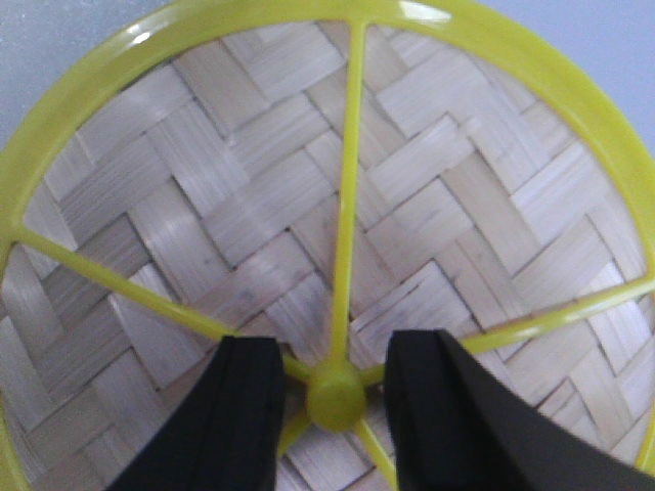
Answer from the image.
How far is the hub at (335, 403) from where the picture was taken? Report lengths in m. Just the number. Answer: 0.116
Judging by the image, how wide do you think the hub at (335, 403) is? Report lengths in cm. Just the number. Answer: 1.3
